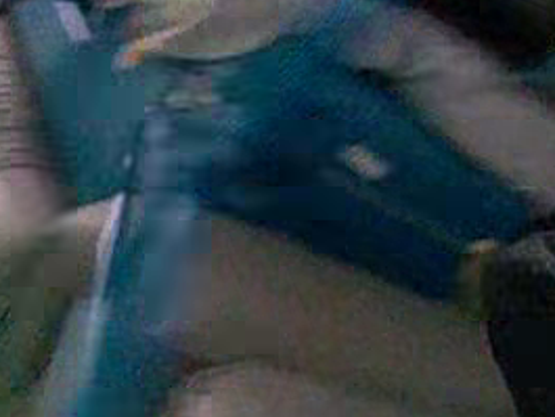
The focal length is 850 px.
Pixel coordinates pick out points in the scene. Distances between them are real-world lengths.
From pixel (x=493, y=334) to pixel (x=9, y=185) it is 69.8 cm.
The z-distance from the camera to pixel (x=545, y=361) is 9.1 cm.
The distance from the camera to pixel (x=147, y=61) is 69.8 cm.
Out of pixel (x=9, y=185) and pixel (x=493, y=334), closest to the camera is pixel (x=493, y=334).
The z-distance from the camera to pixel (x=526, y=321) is 9.5 cm.
